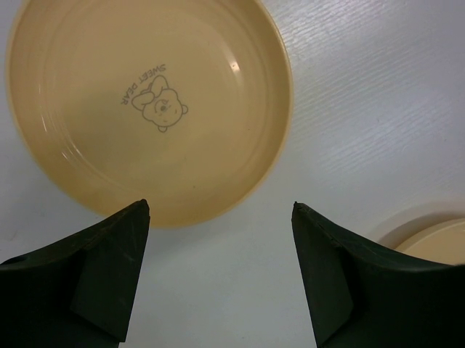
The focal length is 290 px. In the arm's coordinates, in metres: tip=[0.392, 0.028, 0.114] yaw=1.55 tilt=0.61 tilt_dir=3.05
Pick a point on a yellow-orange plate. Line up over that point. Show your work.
Yellow-orange plate: pixel (157, 101)
Spot straight below the gripper: (221, 166)
Offset right in the picture ≈ -0.049 m
Offset up in the picture ≈ 0.054 m
Picture right, in the arm's axes = (cos(yaw), sin(yaw)) = (cos(1.55), sin(1.55)) = (0.021, 1.000)
Picture up, in the arm's axes = (-sin(yaw), cos(yaw)) = (-1.000, 0.021)
Move = offset right × picture right + offset up × picture up = -0.049 × (0.021, 1.000) + 0.054 × (-1.000, 0.021) = (-0.055, -0.048) m
Target = tip + move = (0.392, 0.028) + (-0.055, -0.048) = (0.337, -0.020) m
Distance to move = √((-0.055)² + (-0.048)²) = 0.073 m
Lined up to begin with (within 0.02 m)? 0.073 ≥ 0.02, so no
